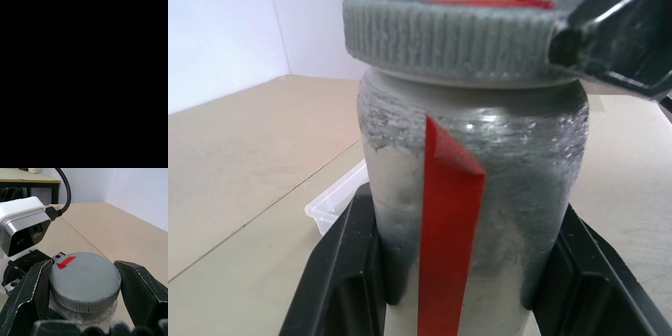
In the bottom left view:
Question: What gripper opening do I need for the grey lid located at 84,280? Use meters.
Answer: 0.044 m

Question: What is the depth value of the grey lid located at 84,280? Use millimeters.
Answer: 88 mm

